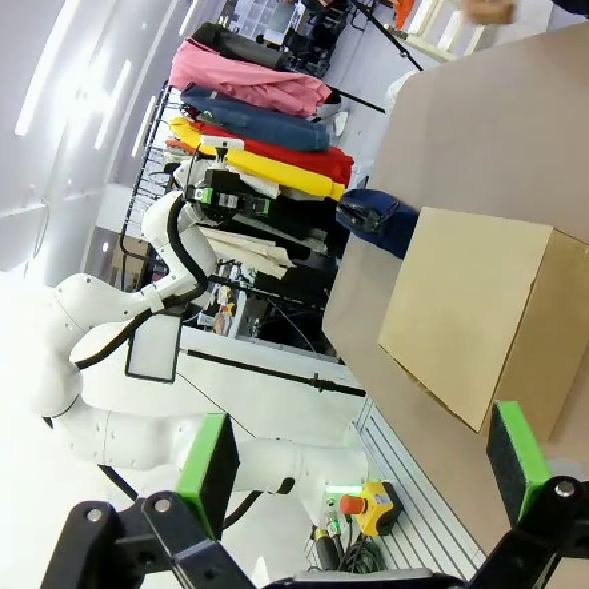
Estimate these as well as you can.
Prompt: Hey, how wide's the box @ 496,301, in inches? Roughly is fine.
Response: 7in

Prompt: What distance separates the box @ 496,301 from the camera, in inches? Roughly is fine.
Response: 16in

